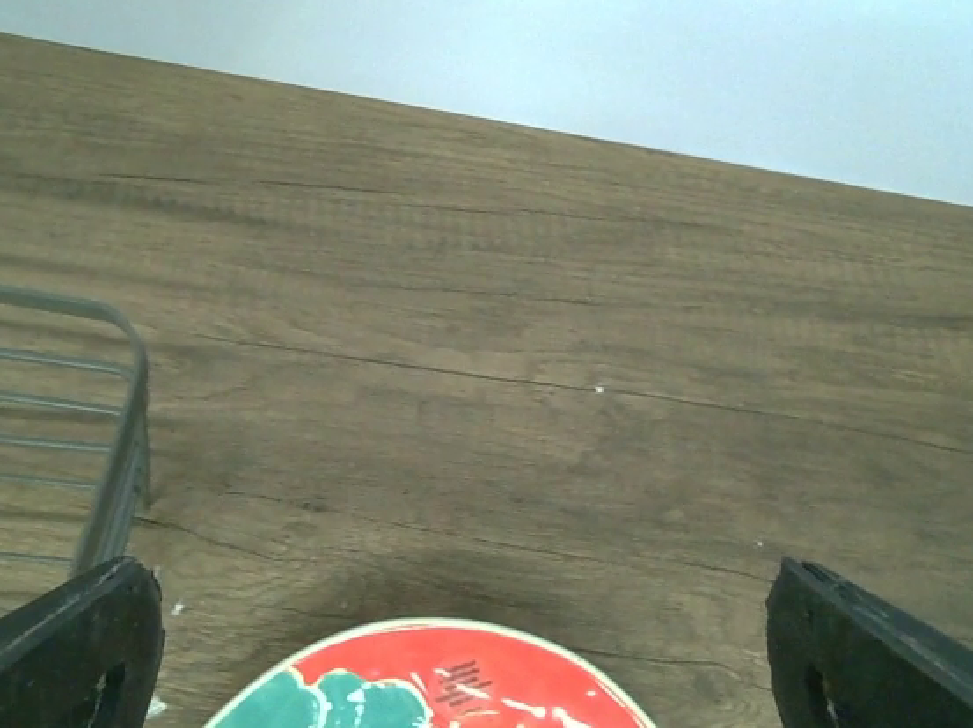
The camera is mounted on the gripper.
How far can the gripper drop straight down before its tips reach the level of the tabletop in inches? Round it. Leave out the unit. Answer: 8
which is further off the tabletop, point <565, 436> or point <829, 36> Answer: point <829, 36>
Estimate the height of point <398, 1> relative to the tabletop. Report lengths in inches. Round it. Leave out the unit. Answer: 3
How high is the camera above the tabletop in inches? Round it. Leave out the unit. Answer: 12
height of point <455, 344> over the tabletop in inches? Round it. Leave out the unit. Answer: 0
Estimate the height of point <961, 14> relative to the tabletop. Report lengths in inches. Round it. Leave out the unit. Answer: 5
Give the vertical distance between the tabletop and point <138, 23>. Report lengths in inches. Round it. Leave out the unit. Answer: 1
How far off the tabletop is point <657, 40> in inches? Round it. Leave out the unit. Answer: 3
